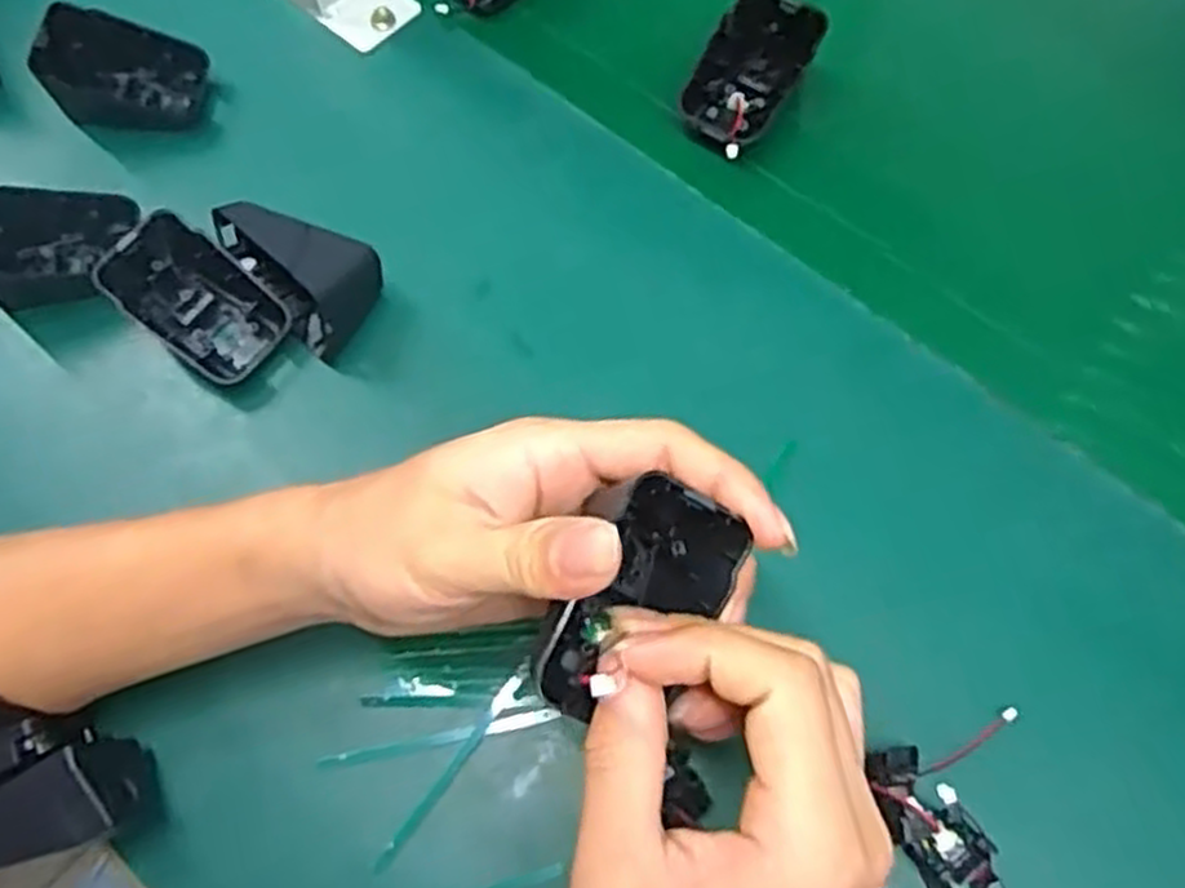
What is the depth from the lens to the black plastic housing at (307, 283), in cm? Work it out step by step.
Edges: (212, 209), (337, 358)
True span across the view ≈ 8.4 cm
Apparent span = √((337 - 212)² + (358 - 209)²) = 194 px
Focal length ≈ 980 px
Depth = focal length × true span / apparent span = 980 × 8.4 / 194 = 42.4 cm
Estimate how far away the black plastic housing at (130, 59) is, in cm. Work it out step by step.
Edges: (32, 47), (205, 110)
True span across the view ≈ 8.8 cm
Apparent span = √((205 - 32)² + (110 - 47)²) = 184 px
Depth = focal length × true span / apparent span = 980 × 8.8 / 184 = 46.9 cm
